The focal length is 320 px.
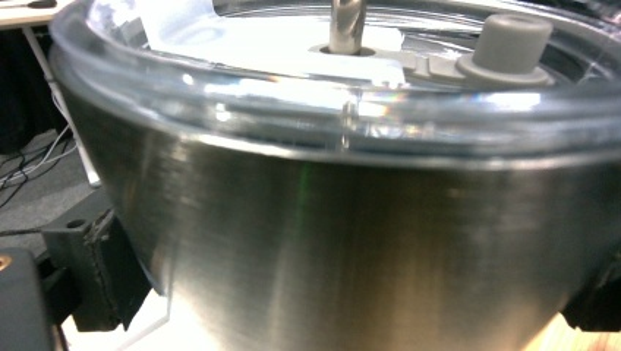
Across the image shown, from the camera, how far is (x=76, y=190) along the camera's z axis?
1505mm

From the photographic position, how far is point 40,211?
1.395m

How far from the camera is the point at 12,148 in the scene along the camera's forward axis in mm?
1611

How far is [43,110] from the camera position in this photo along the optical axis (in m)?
1.624

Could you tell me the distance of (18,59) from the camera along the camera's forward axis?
4.757 feet

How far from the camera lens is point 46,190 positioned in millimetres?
1491

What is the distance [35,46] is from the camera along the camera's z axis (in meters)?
1.306

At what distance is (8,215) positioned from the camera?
1361 mm
